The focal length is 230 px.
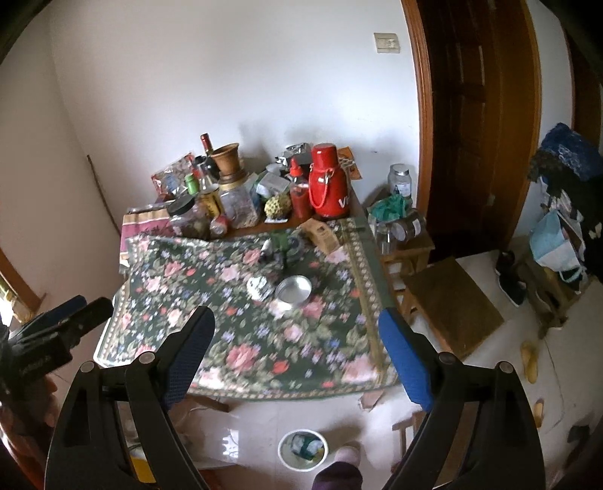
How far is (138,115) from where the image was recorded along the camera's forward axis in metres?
0.689

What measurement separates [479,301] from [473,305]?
1.22 inches

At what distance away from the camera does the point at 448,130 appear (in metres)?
1.343

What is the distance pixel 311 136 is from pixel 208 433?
142.3cm

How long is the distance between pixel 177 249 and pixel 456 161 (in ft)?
6.349

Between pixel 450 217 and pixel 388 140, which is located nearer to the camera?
pixel 388 140

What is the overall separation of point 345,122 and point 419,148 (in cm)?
34.1

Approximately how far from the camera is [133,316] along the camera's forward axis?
1.688 feet

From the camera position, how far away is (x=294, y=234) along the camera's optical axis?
0.610 meters

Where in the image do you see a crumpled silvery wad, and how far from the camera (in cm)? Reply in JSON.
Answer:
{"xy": [259, 287], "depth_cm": 46.1}

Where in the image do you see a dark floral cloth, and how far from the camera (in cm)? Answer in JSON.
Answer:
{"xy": [226, 332], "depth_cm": 43.3}

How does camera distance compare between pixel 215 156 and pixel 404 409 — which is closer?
pixel 215 156

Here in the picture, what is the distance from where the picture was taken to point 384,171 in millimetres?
897

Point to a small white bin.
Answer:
[302,449]

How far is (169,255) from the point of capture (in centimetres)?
63.3

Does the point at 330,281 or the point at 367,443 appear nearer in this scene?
the point at 330,281

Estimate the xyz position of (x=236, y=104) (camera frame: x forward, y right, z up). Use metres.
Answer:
(0.718, -0.212, 0.530)

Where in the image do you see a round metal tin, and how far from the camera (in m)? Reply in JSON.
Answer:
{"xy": [294, 289], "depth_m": 0.474}

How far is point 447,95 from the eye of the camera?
3.782 feet

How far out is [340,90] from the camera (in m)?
0.680

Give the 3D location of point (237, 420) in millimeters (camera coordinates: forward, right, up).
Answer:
(869, -273, -823)

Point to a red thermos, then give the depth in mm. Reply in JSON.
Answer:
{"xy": [326, 187], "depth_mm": 543}
